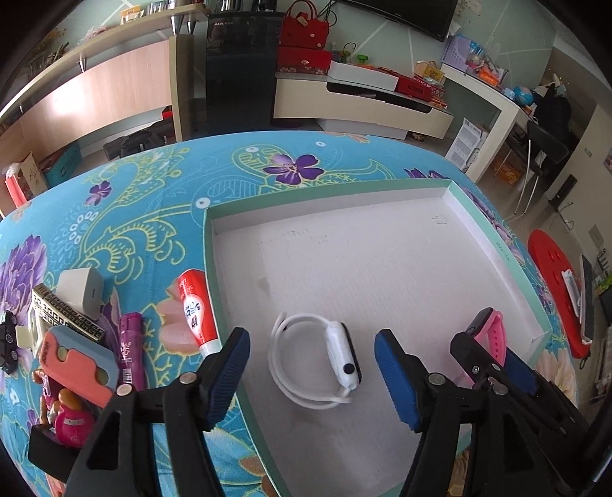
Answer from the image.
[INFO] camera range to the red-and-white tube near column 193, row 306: 134 millimeters
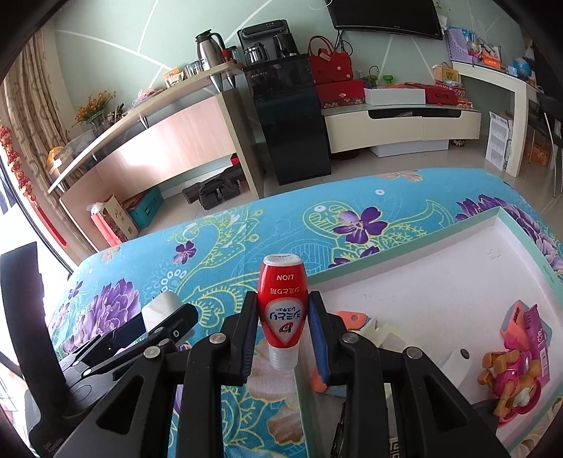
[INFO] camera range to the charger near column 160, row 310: 157 millimeters
